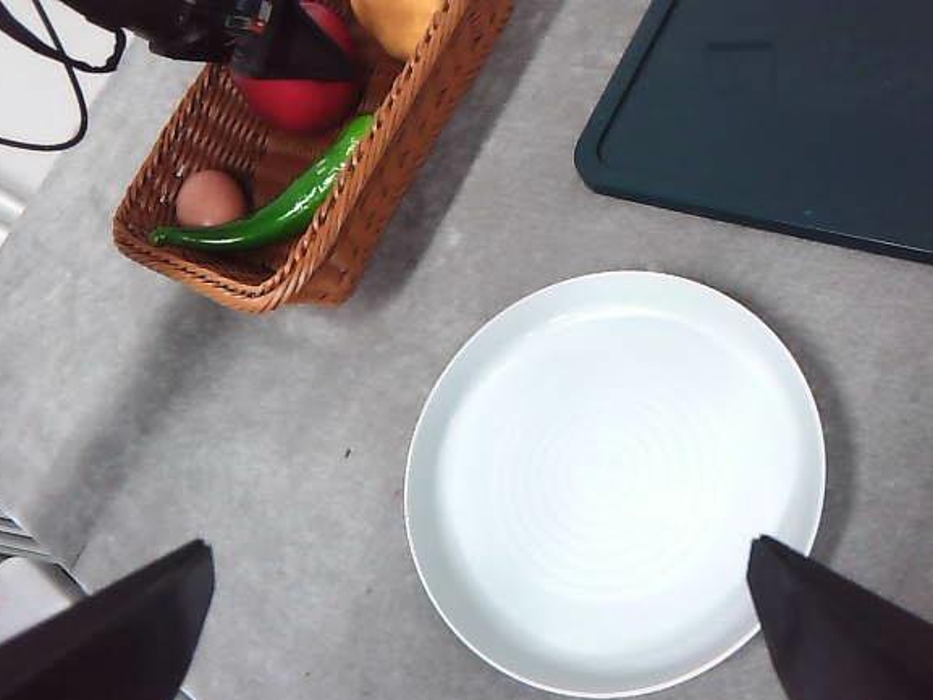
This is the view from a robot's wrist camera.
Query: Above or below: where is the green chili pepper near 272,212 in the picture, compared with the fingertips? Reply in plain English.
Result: In the picture, the green chili pepper near 272,212 is above the fingertips.
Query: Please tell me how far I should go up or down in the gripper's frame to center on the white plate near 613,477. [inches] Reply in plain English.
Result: For the arm to point straight at the white plate near 613,477, its up/down shift in the tool frame is 3.2in down.
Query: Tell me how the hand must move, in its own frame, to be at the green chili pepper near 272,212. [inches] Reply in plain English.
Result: Measured from the fingertips in the gripper frame, the green chili pepper near 272,212 lies 5.0in to the left, 0.4in up and 13.9in forward.
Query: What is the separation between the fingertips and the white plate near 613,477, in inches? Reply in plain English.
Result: The straight-line distance between the gripper tips and the white plate near 613,477 is 8.1in.
